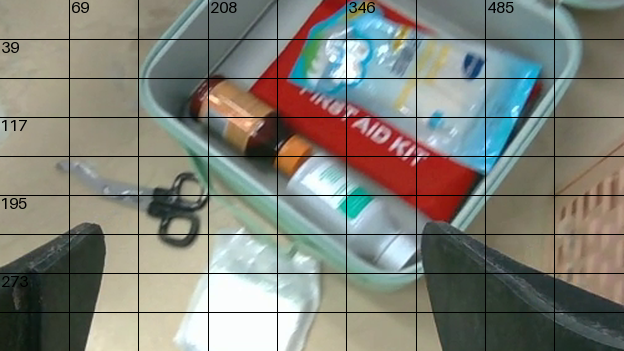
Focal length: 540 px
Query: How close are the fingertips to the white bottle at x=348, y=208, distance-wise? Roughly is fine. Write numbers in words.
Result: twenty-three centimetres
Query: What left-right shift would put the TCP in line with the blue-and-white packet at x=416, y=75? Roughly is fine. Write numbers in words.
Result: right: eleven centimetres
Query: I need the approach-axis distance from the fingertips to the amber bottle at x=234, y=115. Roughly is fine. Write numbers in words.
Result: twenty-one centimetres
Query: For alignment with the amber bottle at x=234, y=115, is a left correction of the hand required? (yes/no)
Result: yes
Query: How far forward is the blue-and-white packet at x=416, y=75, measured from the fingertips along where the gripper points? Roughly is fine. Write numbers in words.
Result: twenty-four centimetres
